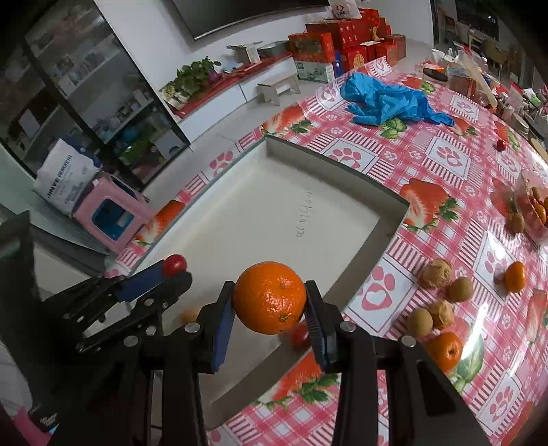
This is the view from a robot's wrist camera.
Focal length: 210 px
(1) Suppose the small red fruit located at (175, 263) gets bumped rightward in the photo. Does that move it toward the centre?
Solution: yes
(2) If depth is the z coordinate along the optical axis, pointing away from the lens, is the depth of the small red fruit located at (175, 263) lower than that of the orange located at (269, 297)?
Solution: no
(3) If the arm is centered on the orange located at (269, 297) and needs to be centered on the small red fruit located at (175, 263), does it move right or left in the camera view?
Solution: left
